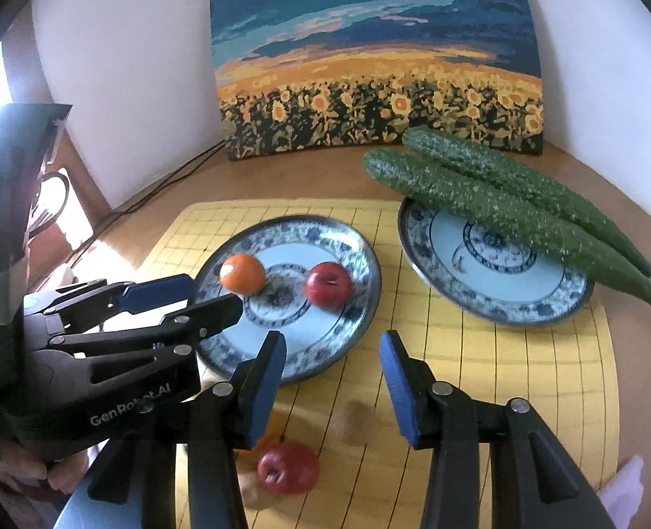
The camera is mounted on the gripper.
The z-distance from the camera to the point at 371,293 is 0.17 m.
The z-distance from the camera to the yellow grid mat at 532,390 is 0.11 m.
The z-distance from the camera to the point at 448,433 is 0.05 m.
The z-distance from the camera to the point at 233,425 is 0.06 m.
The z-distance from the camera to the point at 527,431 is 0.05 m.
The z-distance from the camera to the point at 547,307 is 0.14 m.
